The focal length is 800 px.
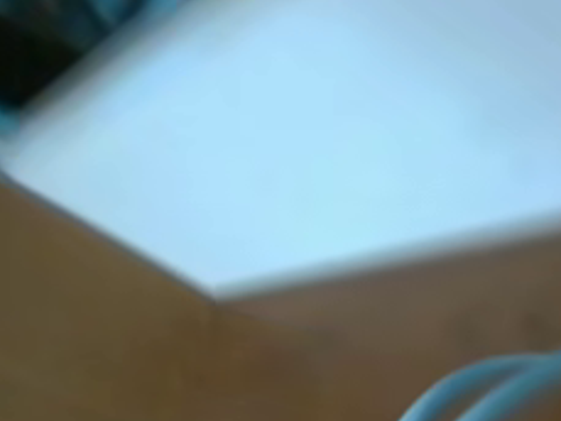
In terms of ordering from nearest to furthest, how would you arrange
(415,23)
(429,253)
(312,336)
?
(415,23), (429,253), (312,336)

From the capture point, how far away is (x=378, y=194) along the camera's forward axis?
2.735 feet

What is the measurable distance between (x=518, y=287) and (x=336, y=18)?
319 mm

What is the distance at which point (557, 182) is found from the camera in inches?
28.08

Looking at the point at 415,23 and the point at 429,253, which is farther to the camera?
the point at 429,253

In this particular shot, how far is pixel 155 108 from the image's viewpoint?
838mm

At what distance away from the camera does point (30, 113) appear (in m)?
1.010

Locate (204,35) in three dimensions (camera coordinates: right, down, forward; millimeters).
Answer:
(-64, -151, 714)

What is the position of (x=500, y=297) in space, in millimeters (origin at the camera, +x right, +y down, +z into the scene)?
(219, 86, 772)

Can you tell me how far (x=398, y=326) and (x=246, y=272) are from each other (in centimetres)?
33.1

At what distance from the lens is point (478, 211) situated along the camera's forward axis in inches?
31.41

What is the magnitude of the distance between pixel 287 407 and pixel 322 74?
427 mm

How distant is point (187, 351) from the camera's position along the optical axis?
119.1 cm

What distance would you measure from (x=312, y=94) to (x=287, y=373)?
15.54 inches

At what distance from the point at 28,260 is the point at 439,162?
1.968 ft

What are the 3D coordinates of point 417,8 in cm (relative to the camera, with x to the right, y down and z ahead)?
(10.2, -14.8, 59.4)

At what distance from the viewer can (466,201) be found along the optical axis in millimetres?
792

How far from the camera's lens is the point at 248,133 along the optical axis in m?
0.821

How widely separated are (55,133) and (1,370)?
0.316 metres

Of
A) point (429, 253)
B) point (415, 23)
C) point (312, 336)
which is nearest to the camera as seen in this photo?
point (415, 23)

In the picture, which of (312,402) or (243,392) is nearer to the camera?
(312,402)

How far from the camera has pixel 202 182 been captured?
37.20 inches

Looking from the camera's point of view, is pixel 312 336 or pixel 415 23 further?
pixel 312 336
